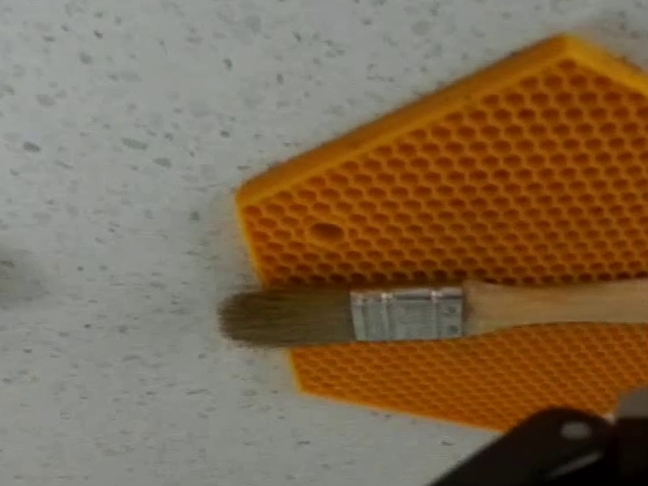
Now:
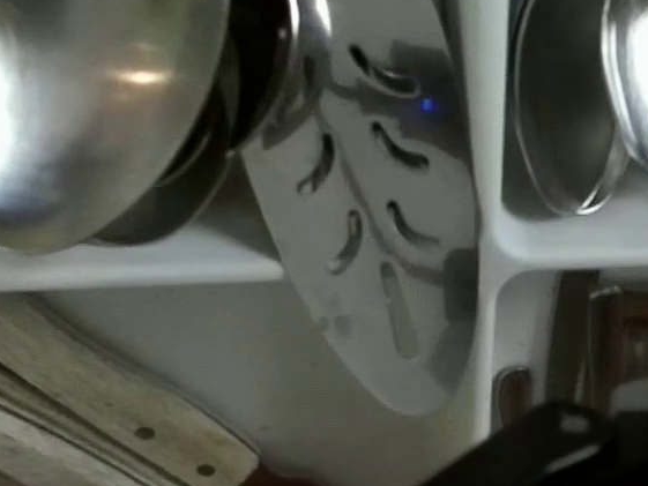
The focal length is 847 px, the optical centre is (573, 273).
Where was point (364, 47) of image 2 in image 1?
out of view
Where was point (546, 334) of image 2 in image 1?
out of view
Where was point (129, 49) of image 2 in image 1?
out of view
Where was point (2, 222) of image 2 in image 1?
out of view
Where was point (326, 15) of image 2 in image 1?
out of view
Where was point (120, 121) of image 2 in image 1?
out of view
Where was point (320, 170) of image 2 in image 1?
out of view
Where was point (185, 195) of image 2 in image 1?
out of view
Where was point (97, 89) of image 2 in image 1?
out of view
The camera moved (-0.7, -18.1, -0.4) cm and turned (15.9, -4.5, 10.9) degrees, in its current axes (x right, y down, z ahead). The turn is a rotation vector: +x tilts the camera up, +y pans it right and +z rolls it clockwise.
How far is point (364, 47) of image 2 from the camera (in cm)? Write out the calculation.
Match in image 1: out of view, so can't triangulate
Depth by eye ≈ 18.3 cm
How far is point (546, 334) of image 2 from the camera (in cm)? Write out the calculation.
Match in image 1: out of view, so can't triangulate
Depth by eye ≈ 27.5 cm
